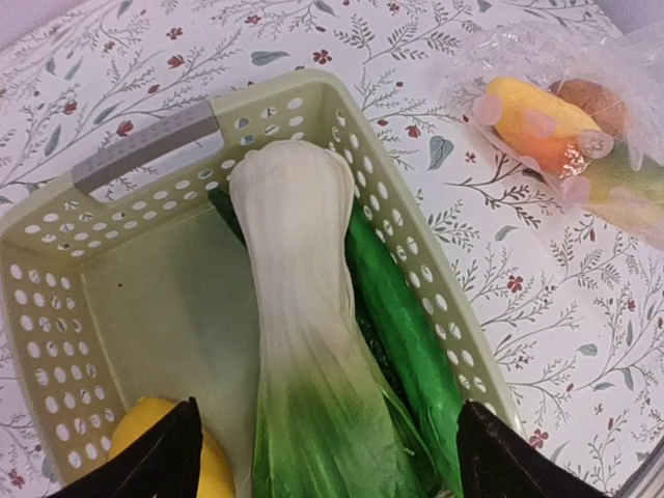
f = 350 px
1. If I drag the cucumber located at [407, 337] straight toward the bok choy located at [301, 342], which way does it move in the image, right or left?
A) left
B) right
A)
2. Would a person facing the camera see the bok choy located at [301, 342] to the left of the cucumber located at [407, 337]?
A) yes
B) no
B)
